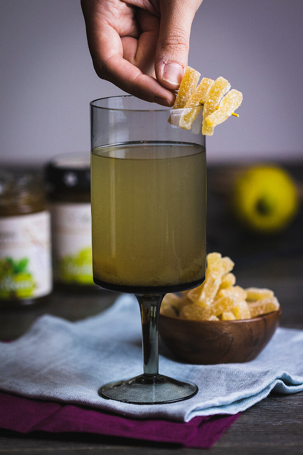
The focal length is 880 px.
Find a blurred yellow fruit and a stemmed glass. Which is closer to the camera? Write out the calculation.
Blurred yellow fruit: at (264, 199), depth ≈ 93.0 cm
Stemmed glass: at (147, 223), depth ≈ 49.6 cm
Depths: 49.6 < 93.0
Answer: stemmed glass
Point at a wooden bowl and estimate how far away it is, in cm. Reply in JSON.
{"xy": [217, 338], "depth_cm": 54.5}
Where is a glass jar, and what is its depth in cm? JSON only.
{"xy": [71, 219], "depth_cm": 73.8}
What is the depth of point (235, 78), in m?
1.145
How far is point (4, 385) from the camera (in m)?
0.529
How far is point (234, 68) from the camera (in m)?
1.137
